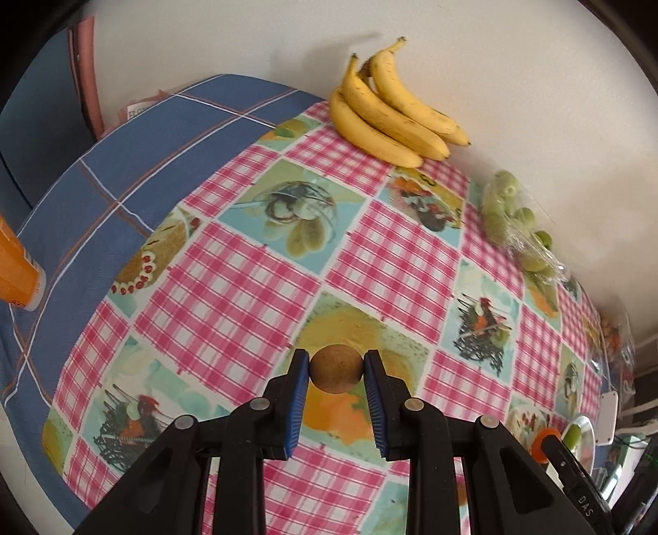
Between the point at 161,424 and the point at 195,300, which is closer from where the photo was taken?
the point at 161,424

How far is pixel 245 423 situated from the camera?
6.3cm

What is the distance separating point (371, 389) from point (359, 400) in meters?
0.10

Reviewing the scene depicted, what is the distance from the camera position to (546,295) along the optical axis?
0.30m

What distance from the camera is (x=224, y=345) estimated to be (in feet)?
0.58

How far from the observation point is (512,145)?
0.28m

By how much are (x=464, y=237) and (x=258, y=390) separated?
0.949ft

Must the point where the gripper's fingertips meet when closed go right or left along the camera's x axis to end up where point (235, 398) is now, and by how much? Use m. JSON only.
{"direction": "left", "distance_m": 0.071}

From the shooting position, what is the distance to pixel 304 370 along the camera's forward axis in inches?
4.13

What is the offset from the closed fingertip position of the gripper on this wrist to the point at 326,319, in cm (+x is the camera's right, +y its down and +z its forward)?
(-0.5, -1.0, 7.4)

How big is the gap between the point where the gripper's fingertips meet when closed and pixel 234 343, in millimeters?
90

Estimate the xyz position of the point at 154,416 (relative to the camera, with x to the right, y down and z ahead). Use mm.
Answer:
(-135, 96, 138)

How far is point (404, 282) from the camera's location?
238mm

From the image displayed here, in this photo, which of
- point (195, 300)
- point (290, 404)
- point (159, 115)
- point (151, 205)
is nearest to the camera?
point (290, 404)

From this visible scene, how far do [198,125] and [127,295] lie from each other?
265 mm

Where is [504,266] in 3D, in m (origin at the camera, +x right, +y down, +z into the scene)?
(0.235, -0.032, 0.290)

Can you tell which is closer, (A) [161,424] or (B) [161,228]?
(A) [161,424]

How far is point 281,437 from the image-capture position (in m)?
0.06

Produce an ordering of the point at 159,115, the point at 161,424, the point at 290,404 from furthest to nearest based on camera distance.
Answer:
the point at 159,115 > the point at 161,424 > the point at 290,404

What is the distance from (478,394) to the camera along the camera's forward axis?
0.21m

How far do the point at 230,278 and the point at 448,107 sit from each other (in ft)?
1.30

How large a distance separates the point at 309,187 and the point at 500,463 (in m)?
0.27

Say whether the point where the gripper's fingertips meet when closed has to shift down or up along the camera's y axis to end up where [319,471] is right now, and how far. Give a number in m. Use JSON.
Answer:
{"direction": "down", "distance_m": 0.101}

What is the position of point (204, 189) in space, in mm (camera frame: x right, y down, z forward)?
(-137, -106, 227)

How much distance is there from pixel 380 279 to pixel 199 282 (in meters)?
0.16

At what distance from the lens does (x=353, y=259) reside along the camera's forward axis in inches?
9.22

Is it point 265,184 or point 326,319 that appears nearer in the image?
point 326,319
